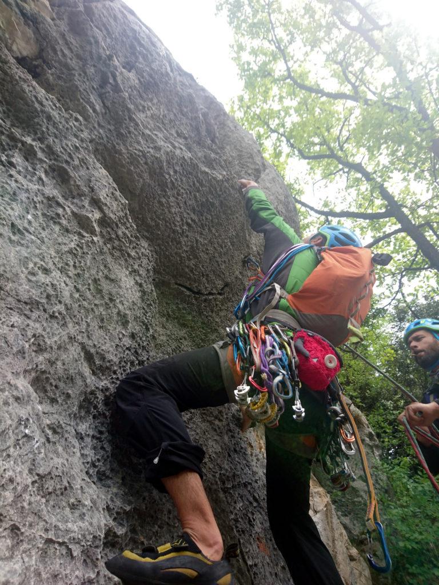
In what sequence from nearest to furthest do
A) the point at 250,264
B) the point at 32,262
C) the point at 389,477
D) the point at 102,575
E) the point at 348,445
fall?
the point at 102,575 < the point at 32,262 < the point at 348,445 < the point at 250,264 < the point at 389,477

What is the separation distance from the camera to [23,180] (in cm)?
199

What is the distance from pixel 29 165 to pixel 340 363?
1948mm

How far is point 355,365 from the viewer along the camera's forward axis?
29.4 feet

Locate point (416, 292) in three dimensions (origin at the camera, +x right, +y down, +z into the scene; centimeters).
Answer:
(567, -1, 1144)

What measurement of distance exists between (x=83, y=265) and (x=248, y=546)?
6.83ft

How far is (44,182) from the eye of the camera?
2135 millimetres

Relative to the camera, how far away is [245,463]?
121 inches

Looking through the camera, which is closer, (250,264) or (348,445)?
(348,445)

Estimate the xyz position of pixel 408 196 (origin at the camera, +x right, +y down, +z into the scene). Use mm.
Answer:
(5585, -2847, 11750)

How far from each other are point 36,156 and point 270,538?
9.69 feet

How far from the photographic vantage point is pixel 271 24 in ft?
41.9

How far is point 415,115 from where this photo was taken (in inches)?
362

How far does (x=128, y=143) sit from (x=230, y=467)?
2.46 m

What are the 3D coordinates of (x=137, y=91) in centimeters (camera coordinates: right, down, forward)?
(-66, -161, 317)

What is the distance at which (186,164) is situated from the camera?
329 cm

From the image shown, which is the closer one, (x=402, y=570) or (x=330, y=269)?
(x=330, y=269)

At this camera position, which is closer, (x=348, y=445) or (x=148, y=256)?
(x=348, y=445)

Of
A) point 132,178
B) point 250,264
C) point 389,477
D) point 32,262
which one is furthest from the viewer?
point 389,477

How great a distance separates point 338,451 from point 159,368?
1.11 meters

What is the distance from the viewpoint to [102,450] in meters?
1.90

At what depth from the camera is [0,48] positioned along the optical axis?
216 centimetres

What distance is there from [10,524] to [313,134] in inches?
512
